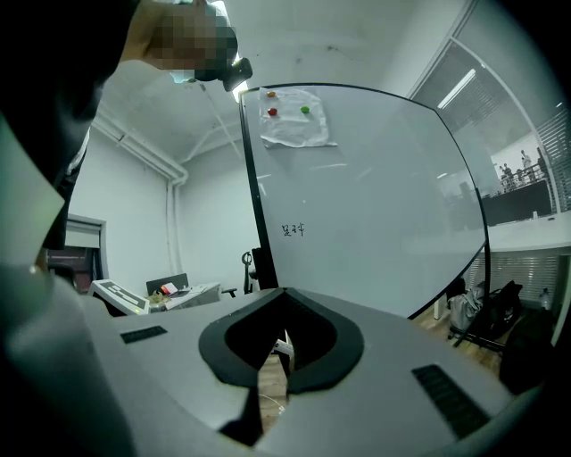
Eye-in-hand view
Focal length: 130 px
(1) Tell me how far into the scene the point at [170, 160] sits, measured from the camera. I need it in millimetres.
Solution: Close to 1767 millimetres.
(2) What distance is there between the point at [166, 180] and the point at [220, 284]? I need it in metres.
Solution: The distance is about 2.235 metres.
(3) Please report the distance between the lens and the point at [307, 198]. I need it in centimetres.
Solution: Its depth is about 30.7 centimetres.
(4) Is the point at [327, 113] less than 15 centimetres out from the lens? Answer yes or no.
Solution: No
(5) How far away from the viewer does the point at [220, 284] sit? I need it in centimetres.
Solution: Close to 204.9 centimetres.
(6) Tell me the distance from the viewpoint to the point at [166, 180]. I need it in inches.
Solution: I'd estimate 80.0 inches.
